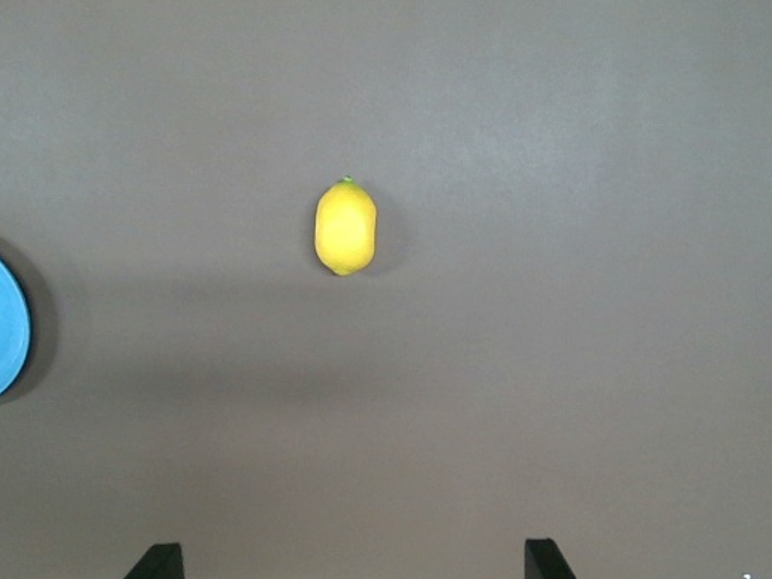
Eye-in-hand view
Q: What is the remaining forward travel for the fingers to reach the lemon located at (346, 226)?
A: 15.5 in
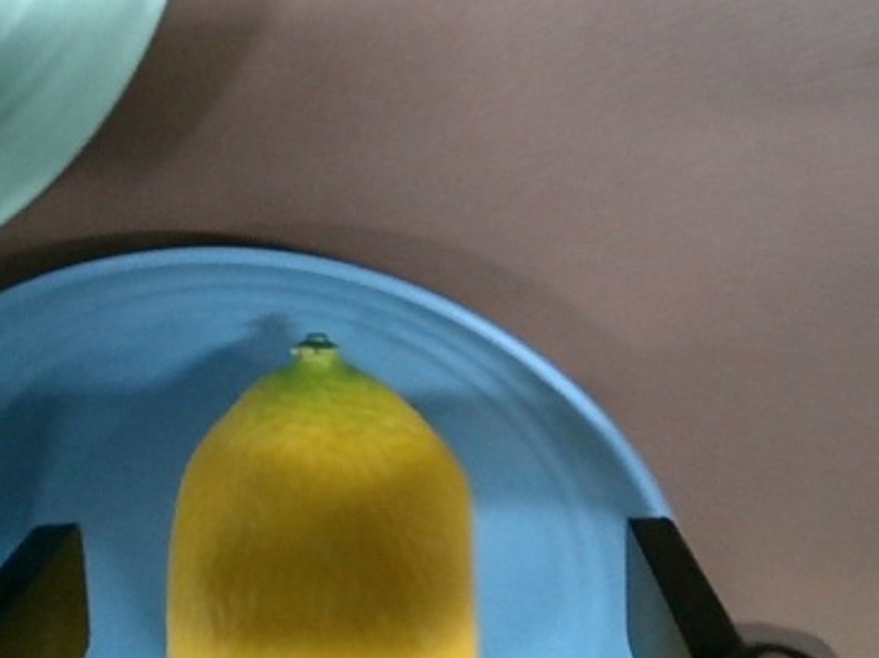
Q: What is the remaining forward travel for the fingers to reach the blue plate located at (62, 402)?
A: 1.5 in
